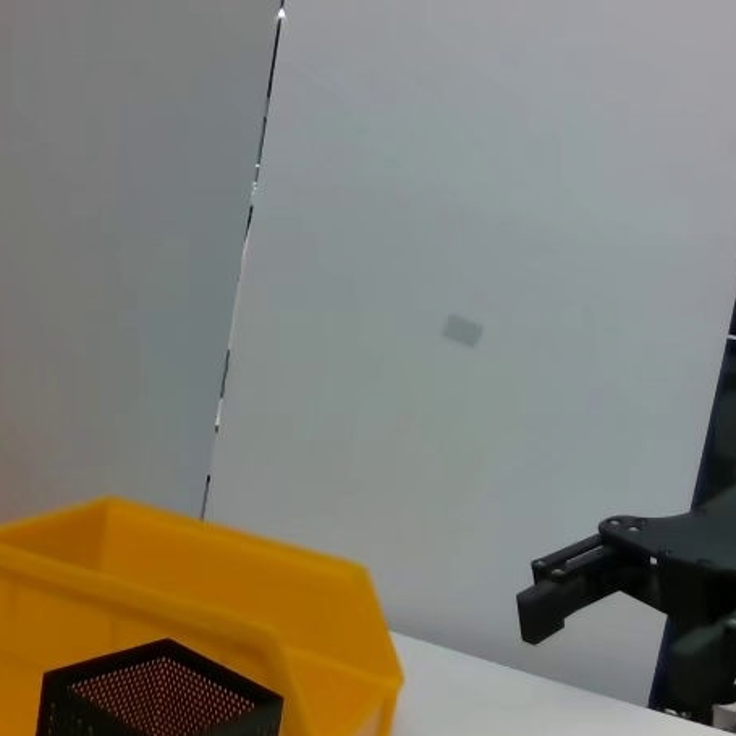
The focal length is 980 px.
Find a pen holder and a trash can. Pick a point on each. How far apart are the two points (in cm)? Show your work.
Pen holder: pixel (156, 712), depth ≈ 44.8 cm
Trash can: pixel (178, 623), depth ≈ 47.4 cm
Difference across the image ≈ 3.5 cm
Depth difference = 47.4 - 44.8 = 2.6 cm
Distance = √(difference across the image² + depth difference²) = √(3.5² + 2.6²) = 4.4 cm
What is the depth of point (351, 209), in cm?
82.2
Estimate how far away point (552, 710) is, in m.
0.71
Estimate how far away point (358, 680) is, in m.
0.57
